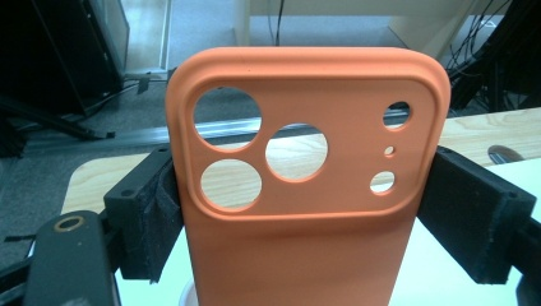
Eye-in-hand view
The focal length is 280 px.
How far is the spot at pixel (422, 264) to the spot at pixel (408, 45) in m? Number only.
1.92
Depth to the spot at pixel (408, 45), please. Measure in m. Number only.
1.81
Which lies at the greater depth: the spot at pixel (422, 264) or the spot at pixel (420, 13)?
spot at pixel (420, 13)
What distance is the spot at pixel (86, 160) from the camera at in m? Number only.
1.06
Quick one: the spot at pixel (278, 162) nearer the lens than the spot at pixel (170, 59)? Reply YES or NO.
YES.
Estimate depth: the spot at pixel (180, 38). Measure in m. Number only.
1.67
